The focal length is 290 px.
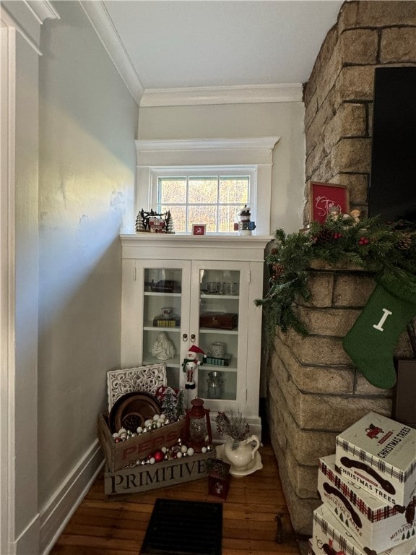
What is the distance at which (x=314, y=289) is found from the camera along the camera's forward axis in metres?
1.28

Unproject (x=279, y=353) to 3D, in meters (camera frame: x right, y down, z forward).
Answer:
(0.44, 0.47, 1.78)

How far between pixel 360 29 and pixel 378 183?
79cm

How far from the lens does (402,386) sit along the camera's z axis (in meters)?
1.22

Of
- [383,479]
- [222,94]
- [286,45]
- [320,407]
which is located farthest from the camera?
[222,94]

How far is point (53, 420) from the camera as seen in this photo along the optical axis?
1.30m

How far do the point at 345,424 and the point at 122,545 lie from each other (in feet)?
3.66

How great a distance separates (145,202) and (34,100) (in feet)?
4.08

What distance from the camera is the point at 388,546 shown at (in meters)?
1.02

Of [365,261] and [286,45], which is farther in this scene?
[286,45]

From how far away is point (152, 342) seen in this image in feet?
7.09

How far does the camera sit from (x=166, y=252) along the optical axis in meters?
2.04

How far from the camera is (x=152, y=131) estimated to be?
2.28 metres

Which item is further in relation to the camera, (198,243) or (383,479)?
(198,243)

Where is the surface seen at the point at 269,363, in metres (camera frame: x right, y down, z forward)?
(0.45, 0.62, 2.11)

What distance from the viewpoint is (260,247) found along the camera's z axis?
1.95 m

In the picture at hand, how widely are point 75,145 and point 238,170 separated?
1249 millimetres

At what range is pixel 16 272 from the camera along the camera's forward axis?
1031 millimetres

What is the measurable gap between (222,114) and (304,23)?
766 millimetres

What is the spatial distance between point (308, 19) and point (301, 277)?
141 cm

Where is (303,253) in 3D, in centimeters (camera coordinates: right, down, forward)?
(41, -10, 124)

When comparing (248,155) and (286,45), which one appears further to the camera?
(248,155)

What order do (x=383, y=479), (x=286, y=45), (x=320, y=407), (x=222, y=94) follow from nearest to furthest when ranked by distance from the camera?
(x=383, y=479), (x=320, y=407), (x=286, y=45), (x=222, y=94)
